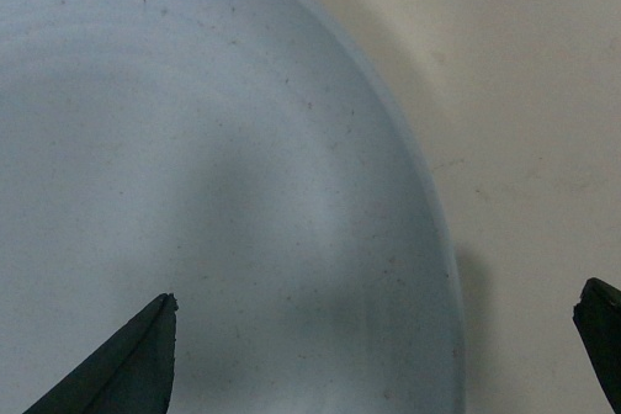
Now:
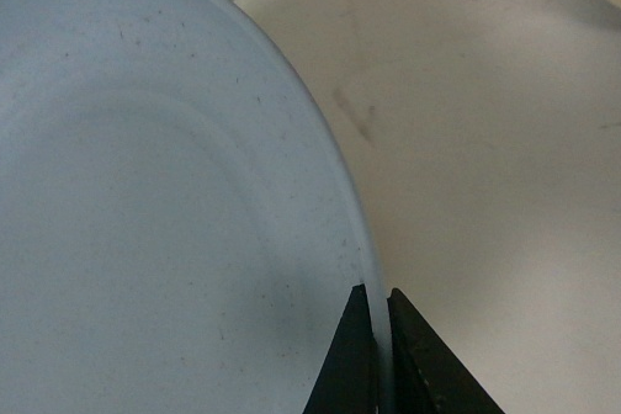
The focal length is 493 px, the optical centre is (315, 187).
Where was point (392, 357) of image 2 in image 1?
on the gripper
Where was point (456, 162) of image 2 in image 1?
out of view
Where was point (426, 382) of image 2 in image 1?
on the gripper
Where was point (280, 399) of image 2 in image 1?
on the gripper
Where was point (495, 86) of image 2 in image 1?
out of view
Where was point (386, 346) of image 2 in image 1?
on the gripper
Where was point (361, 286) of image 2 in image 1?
on the gripper
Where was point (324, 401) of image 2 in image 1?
on the gripper
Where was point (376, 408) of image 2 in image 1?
on the gripper
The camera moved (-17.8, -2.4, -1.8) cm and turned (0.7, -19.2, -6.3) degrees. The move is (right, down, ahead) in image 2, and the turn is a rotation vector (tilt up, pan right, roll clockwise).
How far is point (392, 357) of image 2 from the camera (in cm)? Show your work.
In image 1: it moves with the camera, so can't triangulate
Depth ≈ 8.5 cm
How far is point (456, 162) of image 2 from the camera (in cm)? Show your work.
In image 1: out of view, so can't triangulate
Depth ≈ 23.2 cm
